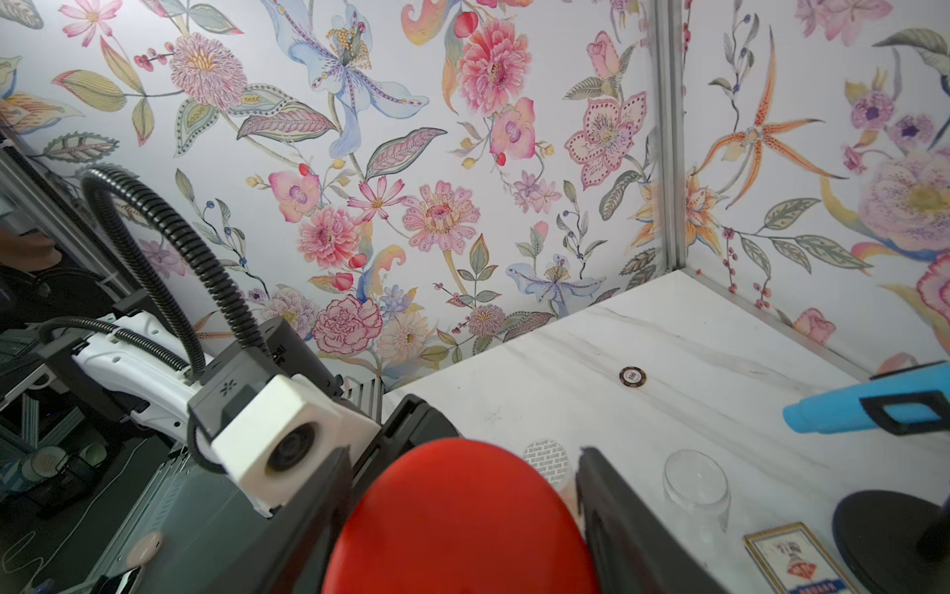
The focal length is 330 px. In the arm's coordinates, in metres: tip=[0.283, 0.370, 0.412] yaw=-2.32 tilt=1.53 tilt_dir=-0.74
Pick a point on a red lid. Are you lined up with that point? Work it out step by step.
Red lid: at (463, 525)
Where the gripper would land if it went straight down: (466, 474)
Offset right in the picture ≈ 0.000 m
Offset up in the picture ≈ -0.013 m
Picture right, in the arm's axes = (cos(yaw), sin(yaw)) = (cos(-2.32), sin(-2.32)) = (-0.681, -0.732)
Picture up, in the arm's axes = (-sin(yaw), cos(yaw)) = (0.732, -0.681)
Move = offset right * picture right + offset up * picture up = 0.000 * (-0.681, -0.732) + (-0.013) * (0.732, -0.681) = (-0.010, 0.009) m
Goal = tip + move = (0.283, 0.370) + (-0.010, 0.009) = (0.273, 0.379) m
Length of the move = sqrt((-0.010)^2 + 0.009^2) = 0.013 m
Lined up (within 0.02 m)? 0.013 < 0.02, so yes
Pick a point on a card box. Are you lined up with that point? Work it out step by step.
Card box: at (792, 560)
Where the gripper would land if it went straight down: (466, 474)
Offset right in the picture ≈ 0.213 m
Offset up in the picture ≈ 0.108 m (measured parallel to the ground, though from here the point appears below the landing spot)
Picture right, in the arm's axes = (cos(yaw), sin(yaw)) = (cos(-2.32), sin(-2.32)) = (-0.681, -0.732)
Picture up, in the arm's axes = (-sin(yaw), cos(yaw)) = (0.732, -0.681)
Move = offset right * picture right + offset up * picture up = 0.213 * (-0.681, -0.732) + 0.108 * (0.732, -0.681) = (-0.066, -0.229) m
Goal = tip + move = (0.283, 0.370) + (-0.066, -0.229) = (0.217, 0.141) m
Length of the move = sqrt((-0.066)^2 + (-0.229)^2) = 0.238 m
Lined up (within 0.02 m)? 0.238 >= 0.02, so no
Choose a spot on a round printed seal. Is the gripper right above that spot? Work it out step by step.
Round printed seal: at (547, 457)
Where the gripper would land if it went straight down: (466, 474)
Offset right in the picture ≈ 0.008 m
Offset up in the picture ≈ 0.189 m
Picture right, in the arm's axes = (cos(yaw), sin(yaw)) = (cos(-2.32), sin(-2.32)) = (-0.681, -0.732)
Picture up, in the arm's axes = (-sin(yaw), cos(yaw)) = (0.732, -0.681)
Move = offset right * picture right + offset up * picture up = 0.008 * (-0.681, -0.732) + 0.189 * (0.732, -0.681) = (0.133, -0.135) m
Goal = tip + move = (0.283, 0.370) + (0.133, -0.135) = (0.416, 0.235) m
Length of the move = sqrt(0.133^2 + (-0.135)^2) = 0.190 m
Lined up (within 0.02 m)? 0.190 >= 0.02, so no
